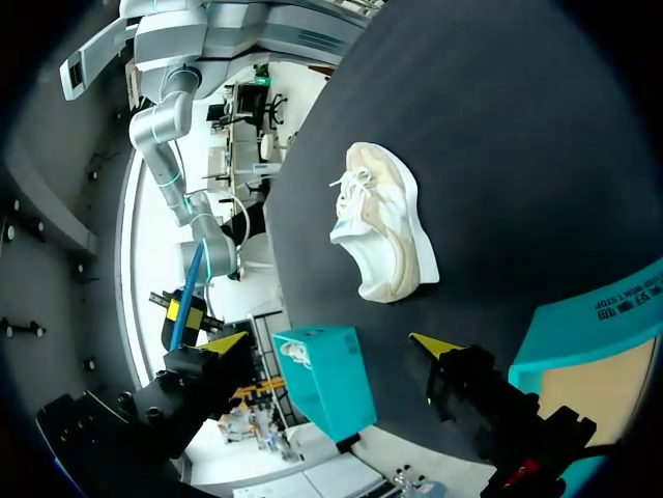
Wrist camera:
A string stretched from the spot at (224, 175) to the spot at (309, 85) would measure 1.92 metres.
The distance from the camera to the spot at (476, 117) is 0.21 metres.
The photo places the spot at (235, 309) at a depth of 2.96 metres.
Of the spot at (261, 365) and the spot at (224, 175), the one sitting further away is the spot at (224, 175).
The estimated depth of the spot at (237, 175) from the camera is 3.50 metres.
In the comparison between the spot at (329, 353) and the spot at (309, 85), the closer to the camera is the spot at (329, 353).
